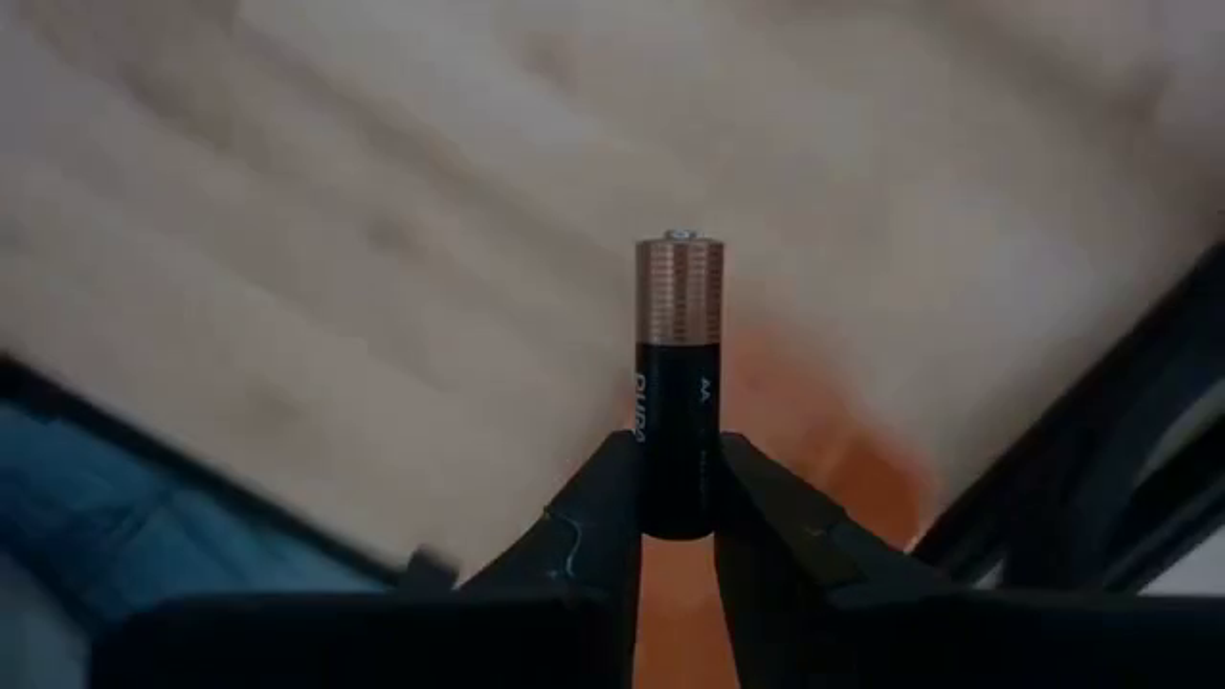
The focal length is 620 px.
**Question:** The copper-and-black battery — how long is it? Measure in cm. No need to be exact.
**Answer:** 5 centimeters

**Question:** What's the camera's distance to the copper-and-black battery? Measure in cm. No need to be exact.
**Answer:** 10 centimeters

